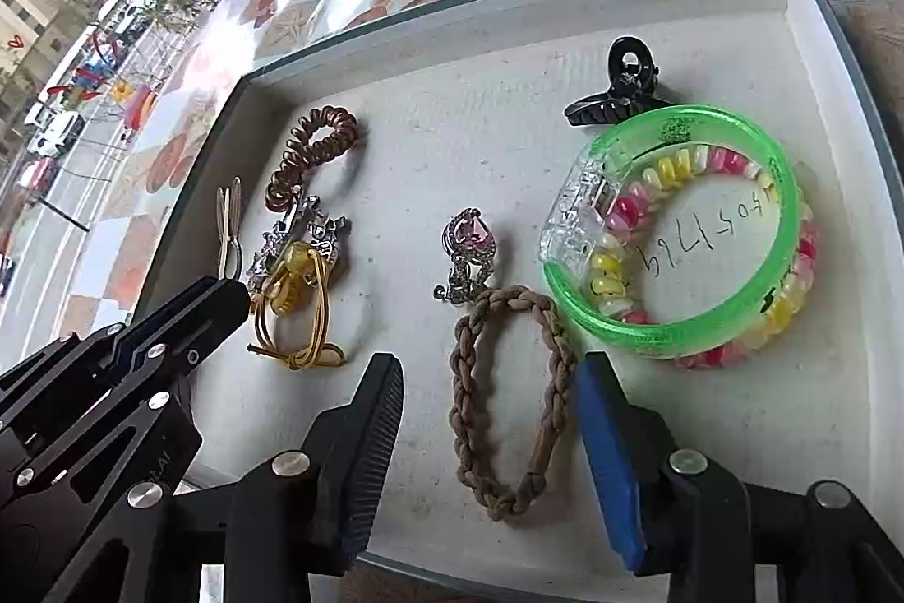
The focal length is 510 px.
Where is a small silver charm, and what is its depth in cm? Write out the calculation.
Pixel: (469, 245)
Endpoints: (460, 304), (474, 208)
Size in pixels = √((474 − 460)² + (304 − 208)²) = 97 px
Actual size ≈ 3.2 cm
Depth = focal length × actual size / size in pixels = 510 × 3.2 / 97 = 16.8 cm
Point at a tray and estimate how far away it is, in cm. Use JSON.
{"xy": [456, 89], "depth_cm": 22.0}
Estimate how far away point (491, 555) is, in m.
0.124
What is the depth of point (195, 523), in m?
0.064
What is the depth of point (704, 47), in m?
0.175
